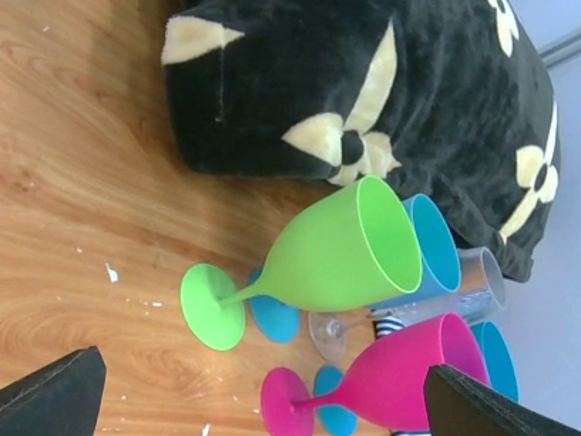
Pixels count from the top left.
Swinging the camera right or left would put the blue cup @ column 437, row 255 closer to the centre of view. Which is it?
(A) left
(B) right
B
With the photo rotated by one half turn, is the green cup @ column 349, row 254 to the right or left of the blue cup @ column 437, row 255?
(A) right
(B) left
A
